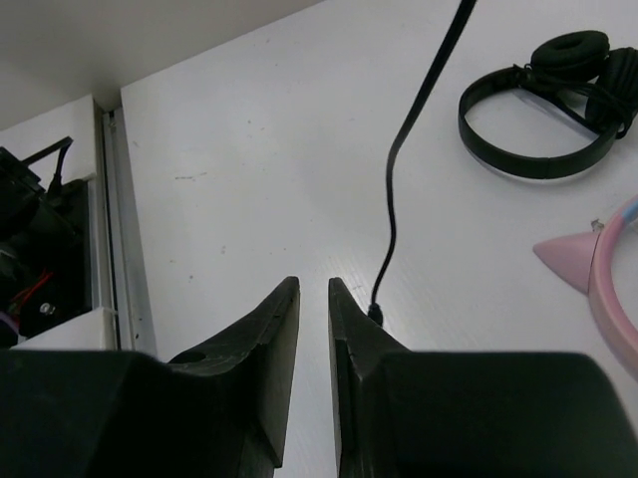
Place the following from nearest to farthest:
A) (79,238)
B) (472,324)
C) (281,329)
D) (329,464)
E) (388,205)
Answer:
(281,329), (329,464), (472,324), (388,205), (79,238)

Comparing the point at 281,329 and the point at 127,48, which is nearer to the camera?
the point at 281,329

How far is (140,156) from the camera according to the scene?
0.503 m

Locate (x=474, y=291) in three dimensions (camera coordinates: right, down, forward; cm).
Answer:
(11.8, 4.5, 31.5)

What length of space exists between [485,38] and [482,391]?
0.564 meters

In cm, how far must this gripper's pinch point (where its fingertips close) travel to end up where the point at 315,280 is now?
20.3

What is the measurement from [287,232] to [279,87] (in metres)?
0.240

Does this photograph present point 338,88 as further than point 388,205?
Yes

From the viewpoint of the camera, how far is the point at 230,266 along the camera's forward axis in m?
0.378

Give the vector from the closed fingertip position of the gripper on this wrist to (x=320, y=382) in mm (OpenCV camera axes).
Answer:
(0, 94, 152)

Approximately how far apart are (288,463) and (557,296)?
236 mm

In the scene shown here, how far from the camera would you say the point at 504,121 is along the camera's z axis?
409 mm

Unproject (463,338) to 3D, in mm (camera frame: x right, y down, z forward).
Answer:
(103, 78, 297)

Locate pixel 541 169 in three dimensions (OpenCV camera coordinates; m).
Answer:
(0.188, -0.058, 0.341)

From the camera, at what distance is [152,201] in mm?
452

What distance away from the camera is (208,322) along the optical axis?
1.149 feet

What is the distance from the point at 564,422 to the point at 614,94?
1.339 ft

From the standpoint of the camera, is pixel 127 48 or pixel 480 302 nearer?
pixel 480 302

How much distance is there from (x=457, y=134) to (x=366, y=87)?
14.0 cm

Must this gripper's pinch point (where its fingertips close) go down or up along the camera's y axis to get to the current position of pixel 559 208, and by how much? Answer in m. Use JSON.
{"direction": "up", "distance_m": 0.043}

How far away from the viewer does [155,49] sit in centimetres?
58.7

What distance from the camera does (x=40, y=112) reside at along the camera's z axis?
23.30 inches

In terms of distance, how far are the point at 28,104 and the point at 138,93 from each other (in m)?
0.160

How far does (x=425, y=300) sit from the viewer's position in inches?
12.57

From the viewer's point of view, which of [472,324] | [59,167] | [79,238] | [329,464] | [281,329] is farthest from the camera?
[59,167]

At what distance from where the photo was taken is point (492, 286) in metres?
0.314

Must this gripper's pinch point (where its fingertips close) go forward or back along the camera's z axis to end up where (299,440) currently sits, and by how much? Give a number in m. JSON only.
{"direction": "forward", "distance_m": 0.132}
